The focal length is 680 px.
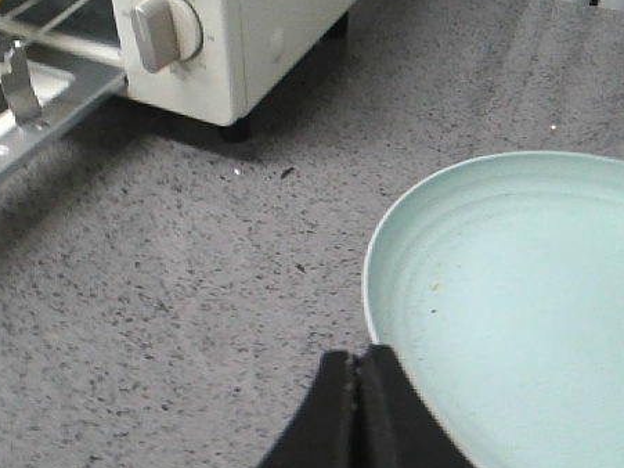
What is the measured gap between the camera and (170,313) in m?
0.306

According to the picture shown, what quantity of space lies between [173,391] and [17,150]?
0.139m

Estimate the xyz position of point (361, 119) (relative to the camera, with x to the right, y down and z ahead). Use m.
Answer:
(0.031, -0.071, 0.419)

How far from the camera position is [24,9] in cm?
44.1

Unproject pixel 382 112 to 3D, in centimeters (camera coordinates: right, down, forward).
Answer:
(4.5, -7.7, 42.4)

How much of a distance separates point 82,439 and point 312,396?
19.4cm

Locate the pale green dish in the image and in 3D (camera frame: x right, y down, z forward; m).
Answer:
[598,339], at (0.124, 0.046, 0.287)

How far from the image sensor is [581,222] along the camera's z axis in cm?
33.9

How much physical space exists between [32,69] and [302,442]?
35.5 centimetres

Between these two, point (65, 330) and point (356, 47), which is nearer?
point (65, 330)

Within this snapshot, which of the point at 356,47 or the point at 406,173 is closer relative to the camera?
the point at 406,173

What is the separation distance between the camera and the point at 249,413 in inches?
10.58

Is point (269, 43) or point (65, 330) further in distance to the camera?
point (269, 43)

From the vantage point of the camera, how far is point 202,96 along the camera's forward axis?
352 millimetres

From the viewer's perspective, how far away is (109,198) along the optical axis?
36.3cm

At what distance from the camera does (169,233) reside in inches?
13.53

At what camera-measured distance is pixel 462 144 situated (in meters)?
0.399

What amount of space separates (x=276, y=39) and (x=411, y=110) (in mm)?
107
